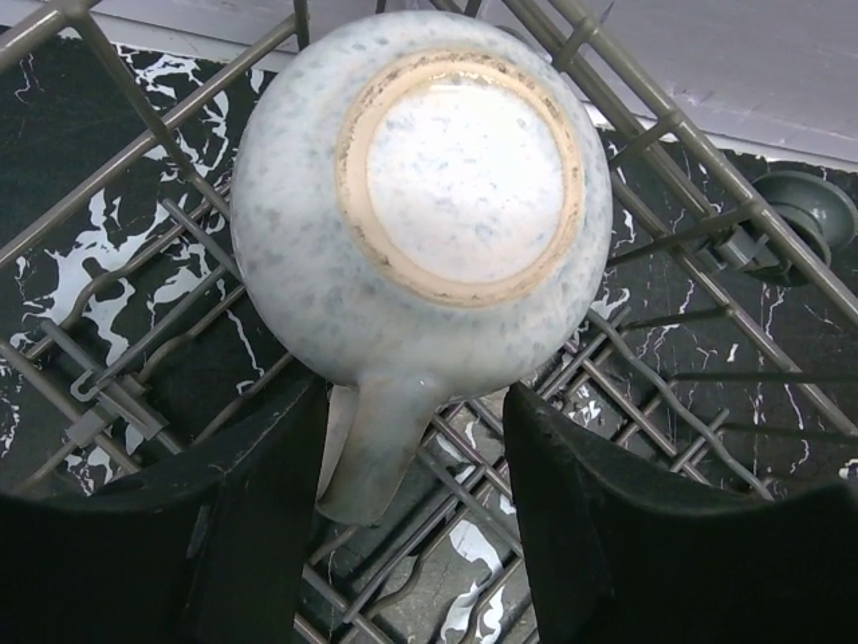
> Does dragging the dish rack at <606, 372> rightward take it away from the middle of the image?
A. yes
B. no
A
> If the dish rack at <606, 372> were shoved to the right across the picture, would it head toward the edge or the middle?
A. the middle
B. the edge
B
